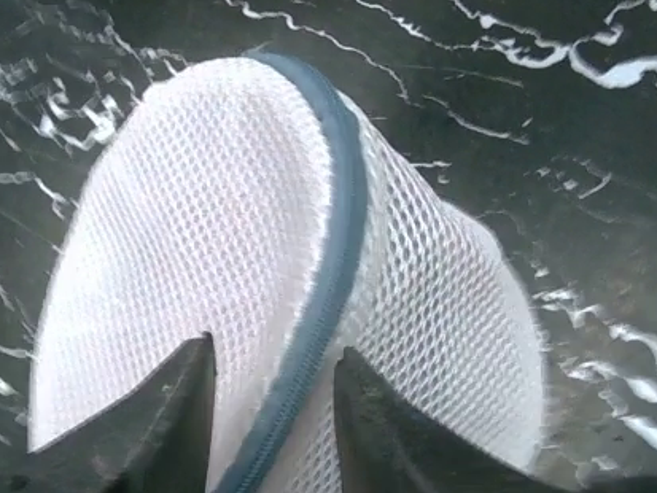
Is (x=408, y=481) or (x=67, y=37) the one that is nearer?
(x=408, y=481)

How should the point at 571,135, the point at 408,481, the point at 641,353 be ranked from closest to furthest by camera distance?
the point at 408,481
the point at 641,353
the point at 571,135

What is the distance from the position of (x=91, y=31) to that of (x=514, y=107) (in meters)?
0.218

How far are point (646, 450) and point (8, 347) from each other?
285 mm

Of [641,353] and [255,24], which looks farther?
[255,24]

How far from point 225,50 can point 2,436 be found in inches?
8.47

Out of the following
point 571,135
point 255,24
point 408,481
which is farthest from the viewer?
point 255,24

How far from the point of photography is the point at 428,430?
9.5 cm

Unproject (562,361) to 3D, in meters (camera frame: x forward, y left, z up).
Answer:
(0.303, -0.101, -0.050)

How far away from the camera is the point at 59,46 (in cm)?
35.4

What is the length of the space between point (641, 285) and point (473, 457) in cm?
25.6

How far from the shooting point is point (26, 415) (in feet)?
0.985

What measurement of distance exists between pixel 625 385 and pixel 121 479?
27.3 cm

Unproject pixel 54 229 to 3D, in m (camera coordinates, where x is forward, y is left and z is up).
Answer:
(0.325, 0.133, 0.008)

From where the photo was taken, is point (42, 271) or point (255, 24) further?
point (255, 24)

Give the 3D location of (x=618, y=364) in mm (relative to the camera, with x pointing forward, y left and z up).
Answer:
(303, -124, -51)

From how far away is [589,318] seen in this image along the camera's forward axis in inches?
12.14

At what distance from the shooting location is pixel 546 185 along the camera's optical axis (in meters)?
0.326

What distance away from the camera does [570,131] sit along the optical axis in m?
0.334

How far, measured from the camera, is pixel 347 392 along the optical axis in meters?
0.122

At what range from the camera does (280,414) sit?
16.2cm

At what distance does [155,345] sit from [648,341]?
21.7 centimetres

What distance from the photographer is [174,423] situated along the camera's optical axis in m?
0.101
